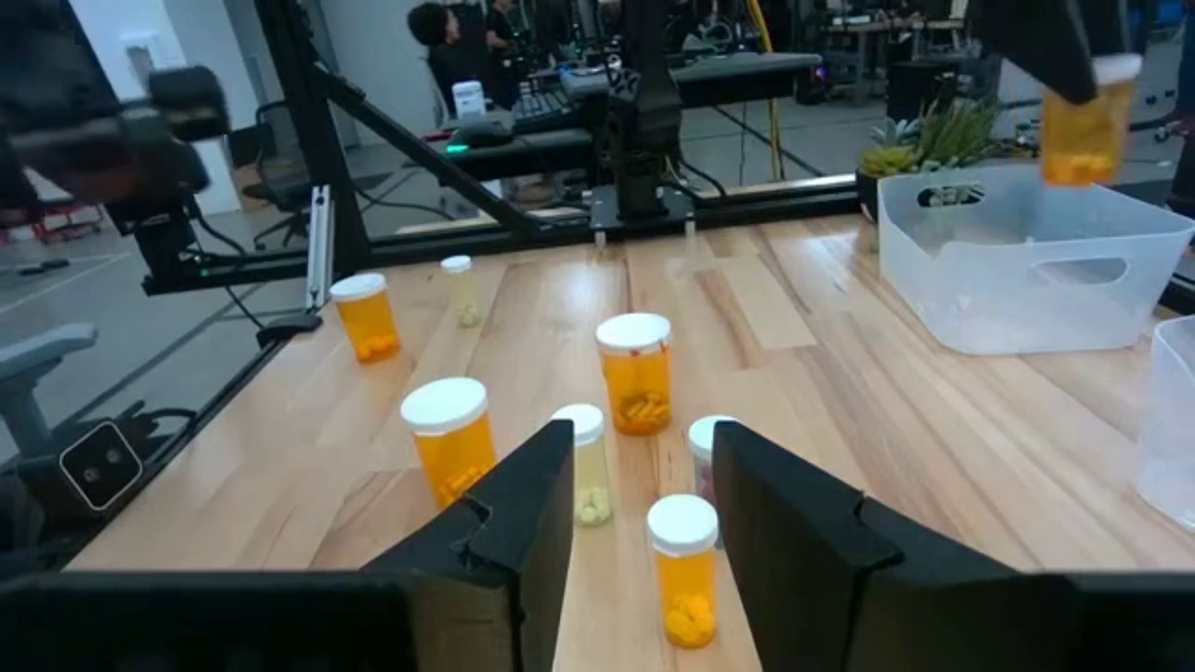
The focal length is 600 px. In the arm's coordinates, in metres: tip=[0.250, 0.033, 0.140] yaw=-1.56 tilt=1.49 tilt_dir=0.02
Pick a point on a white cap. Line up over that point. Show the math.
White cap: at (682, 516)
Spot straight below the gripper: below the image
Gap right in the image ≈ 0.011 m
Gap up in the image ≈ 0.088 m
Image right, in the arm's axes = (cos(yaw), sin(yaw)) = (cos(-1.56), sin(-1.56)) = (0.011, -1.000)
Image up, in the arm's axes = (-sin(yaw), cos(yaw)) = (1.000, 0.011)
Move = gap right × image right + gap up × image up = 0.011 × (0.011, -1.000) + 0.088 × (1.000, 0.011) = (0.088, -0.010) m
Goal = tip + move = (0.250, 0.033) + (0.088, -0.010) = (0.338, 0.023) m
Length of the move = √(0.088² + (-0.010)²) = 0.089 m
Lined up before the move (within 0.02 m)? 0.089 ≥ 0.02, so no
